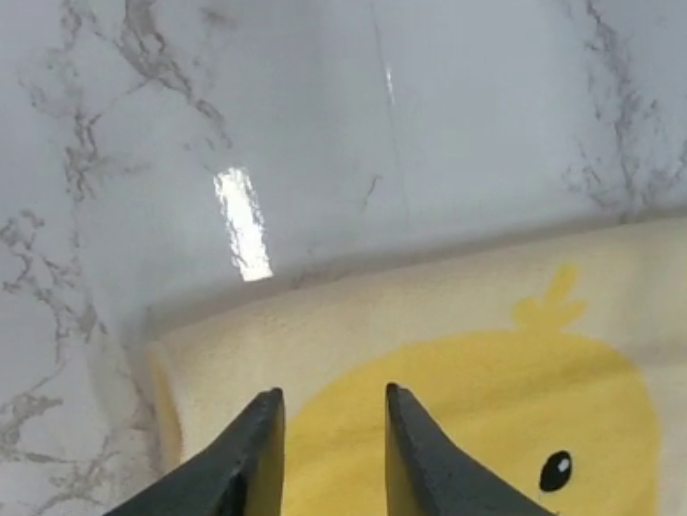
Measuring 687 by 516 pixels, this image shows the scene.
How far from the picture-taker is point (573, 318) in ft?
0.92

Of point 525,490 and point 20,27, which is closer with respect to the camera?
point 20,27

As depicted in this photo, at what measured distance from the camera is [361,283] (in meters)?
0.24

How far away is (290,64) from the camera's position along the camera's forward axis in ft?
0.71

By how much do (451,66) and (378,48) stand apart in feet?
0.09

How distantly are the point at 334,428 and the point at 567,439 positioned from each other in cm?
11.1

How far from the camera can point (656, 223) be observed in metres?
0.29

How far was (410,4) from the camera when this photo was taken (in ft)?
0.74

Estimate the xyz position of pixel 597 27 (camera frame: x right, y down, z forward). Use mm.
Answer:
(93, -84, 259)

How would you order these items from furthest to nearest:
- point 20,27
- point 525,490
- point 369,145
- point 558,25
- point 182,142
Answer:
point 525,490 → point 558,25 → point 369,145 → point 182,142 → point 20,27

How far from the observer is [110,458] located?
0.712 feet

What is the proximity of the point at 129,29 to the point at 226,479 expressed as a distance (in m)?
0.14

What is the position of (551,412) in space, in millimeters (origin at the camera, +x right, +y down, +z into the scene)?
(86, 64, 282)

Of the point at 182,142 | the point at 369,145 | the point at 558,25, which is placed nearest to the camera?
the point at 182,142

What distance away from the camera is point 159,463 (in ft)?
0.74

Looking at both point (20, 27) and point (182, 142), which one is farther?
point (182, 142)

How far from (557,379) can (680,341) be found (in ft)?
0.24

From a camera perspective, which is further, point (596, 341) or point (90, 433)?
point (596, 341)

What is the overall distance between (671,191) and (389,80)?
0.14 metres

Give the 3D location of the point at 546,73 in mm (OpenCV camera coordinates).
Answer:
(73, -66, 255)

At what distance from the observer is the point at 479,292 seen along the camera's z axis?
0.26 m

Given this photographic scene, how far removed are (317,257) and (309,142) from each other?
37 millimetres

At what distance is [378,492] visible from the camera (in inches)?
10.10
